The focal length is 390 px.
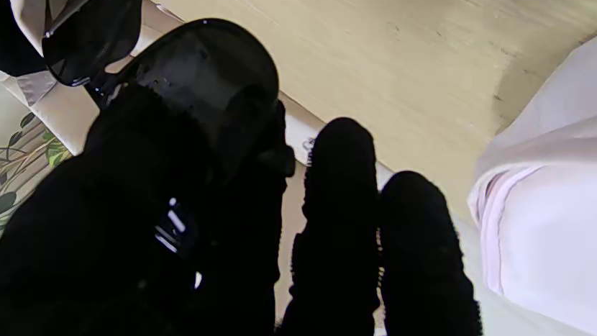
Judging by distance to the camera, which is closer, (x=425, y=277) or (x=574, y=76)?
(x=425, y=277)

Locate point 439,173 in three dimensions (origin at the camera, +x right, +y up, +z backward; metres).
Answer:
(0.161, -0.005, -0.501)

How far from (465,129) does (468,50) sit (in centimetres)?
10.1

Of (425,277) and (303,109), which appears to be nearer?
(425,277)

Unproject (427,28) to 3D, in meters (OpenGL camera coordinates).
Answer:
(0.099, 0.111, -0.327)

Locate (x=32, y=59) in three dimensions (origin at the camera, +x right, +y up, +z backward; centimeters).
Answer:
(-16.5, 6.8, -21.6)

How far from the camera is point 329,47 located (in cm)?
45.4

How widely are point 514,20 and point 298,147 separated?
355 mm

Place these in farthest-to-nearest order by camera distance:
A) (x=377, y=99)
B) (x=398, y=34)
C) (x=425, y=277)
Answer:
(x=377, y=99) > (x=398, y=34) > (x=425, y=277)

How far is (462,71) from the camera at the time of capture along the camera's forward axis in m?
0.341

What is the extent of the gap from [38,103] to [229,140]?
73.3cm

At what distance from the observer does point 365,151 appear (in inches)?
4.73

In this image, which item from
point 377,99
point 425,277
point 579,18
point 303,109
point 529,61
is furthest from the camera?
point 303,109

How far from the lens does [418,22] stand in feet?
1.083

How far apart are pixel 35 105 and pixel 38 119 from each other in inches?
1.57

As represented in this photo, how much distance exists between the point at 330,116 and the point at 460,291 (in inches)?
19.62

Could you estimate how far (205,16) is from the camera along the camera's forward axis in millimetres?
649

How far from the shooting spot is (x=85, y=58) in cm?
19.0

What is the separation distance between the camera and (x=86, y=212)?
0.209ft

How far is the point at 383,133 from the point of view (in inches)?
20.78

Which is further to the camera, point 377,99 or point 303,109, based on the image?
point 303,109

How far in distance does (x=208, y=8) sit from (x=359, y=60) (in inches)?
11.87

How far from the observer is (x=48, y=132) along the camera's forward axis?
620 mm
